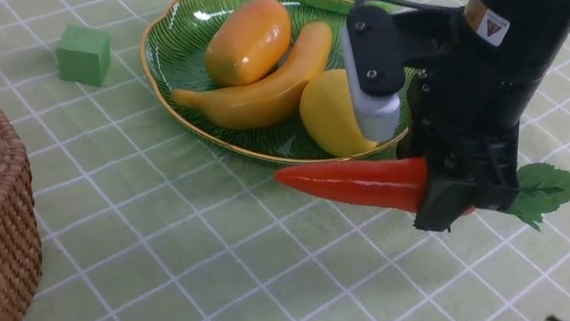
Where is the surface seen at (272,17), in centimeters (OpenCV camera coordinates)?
(-1.1, -12.2, 61.0)

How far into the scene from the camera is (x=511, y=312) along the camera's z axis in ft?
1.755

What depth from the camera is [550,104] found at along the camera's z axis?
0.722m

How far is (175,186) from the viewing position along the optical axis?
0.562m

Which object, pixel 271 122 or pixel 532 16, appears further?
pixel 271 122

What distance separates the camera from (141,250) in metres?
0.510

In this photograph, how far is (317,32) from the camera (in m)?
0.622

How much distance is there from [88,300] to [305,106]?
22.1 cm

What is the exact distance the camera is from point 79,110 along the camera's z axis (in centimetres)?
60.6

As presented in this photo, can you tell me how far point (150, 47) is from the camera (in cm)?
62.4

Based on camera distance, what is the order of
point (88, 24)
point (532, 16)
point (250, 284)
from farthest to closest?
point (88, 24) → point (250, 284) → point (532, 16)

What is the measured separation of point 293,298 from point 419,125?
160 mm

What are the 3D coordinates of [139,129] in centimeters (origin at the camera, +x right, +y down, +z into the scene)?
(-12.4, -2.6, 60.1)

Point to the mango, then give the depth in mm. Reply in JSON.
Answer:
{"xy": [248, 41], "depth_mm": 596}

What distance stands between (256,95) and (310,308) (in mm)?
183

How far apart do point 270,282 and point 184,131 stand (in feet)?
0.555

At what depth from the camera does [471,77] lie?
0.398 meters

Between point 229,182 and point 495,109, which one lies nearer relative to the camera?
point 495,109
